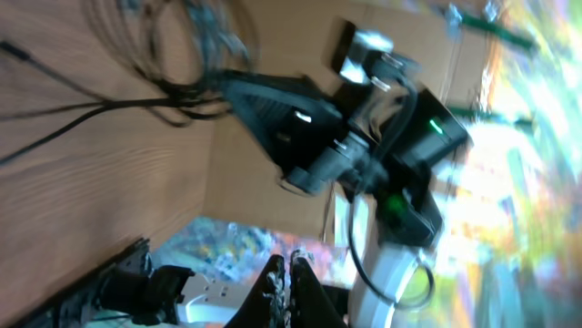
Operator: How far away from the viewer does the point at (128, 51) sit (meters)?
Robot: 0.490 metres
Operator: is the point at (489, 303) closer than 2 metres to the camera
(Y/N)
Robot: Y
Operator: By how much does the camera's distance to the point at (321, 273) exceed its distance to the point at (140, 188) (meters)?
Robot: 0.488 metres
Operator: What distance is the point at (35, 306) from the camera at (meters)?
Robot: 0.398 metres
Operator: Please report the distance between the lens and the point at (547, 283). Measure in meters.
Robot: 1.052 metres
